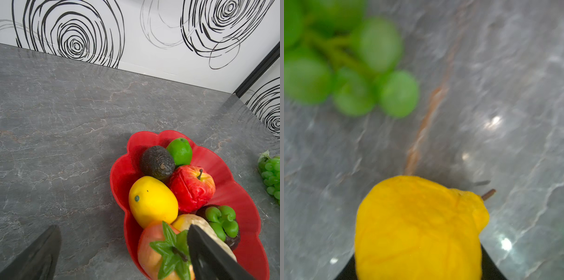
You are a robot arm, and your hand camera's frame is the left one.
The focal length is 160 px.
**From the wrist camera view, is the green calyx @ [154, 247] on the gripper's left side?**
No

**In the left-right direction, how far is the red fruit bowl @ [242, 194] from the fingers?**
In the left-right direction, the red fruit bowl @ [242, 194] is displaced from the claw by 215mm right.

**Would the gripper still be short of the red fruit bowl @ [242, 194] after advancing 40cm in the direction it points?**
No

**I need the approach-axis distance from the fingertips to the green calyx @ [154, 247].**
The approach-axis offset between the TCP and the green calyx @ [154, 247] is 26mm.

